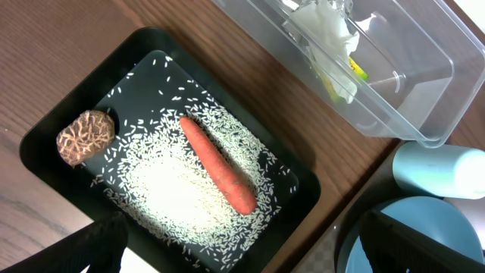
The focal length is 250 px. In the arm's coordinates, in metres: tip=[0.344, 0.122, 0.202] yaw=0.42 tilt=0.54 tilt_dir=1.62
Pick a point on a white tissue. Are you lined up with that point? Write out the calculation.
White tissue: pixel (319, 20)
Spot straight below the gripper: (207, 172)
Error right in the image ≈ 0.125 m
Error up in the image ≈ 0.179 m
Image right, in the arm's axes = (cos(yaw), sin(yaw)) = (cos(0.42), sin(0.42)) = (0.913, 0.408)
Image up, in the arm's axes = (-sin(yaw), cos(yaw)) = (-0.408, 0.913)
Move = error right × image right + error up × image up = 0.125 × (0.913, 0.408) + 0.179 × (-0.408, 0.913) = (0.041, 0.214) m
New position = tip + move = (0.344, 0.122) + (0.041, 0.214) = (0.385, 0.336) m
Length of the move = √(0.041² + 0.214²) = 0.218 m
Lined up (within 0.02 m)? 0.218 ≥ 0.02, so no
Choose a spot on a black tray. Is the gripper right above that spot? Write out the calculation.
Black tray: pixel (70, 180)
Spot straight below the gripper: (207, 172)
Error right in the image ≈ -0.146 m
Error up in the image ≈ -0.009 m
Image right, in the arm's axes = (cos(yaw), sin(yaw)) = (cos(0.42), sin(0.42)) = (0.913, 0.408)
Image up, in the arm's axes = (-sin(yaw), cos(yaw)) = (-0.408, 0.913)
Move = error right × image right + error up × image up = -0.146 × (0.913, 0.408) + (-0.009) × (-0.408, 0.913) = (-0.130, -0.068) m
New position = tip + move = (0.344, 0.122) + (-0.130, -0.068) = (0.214, 0.054) m
Length of the move = √((-0.130)² + (-0.068)²) = 0.147 m
Lined up (within 0.02 m)? 0.147 ≥ 0.02, so no
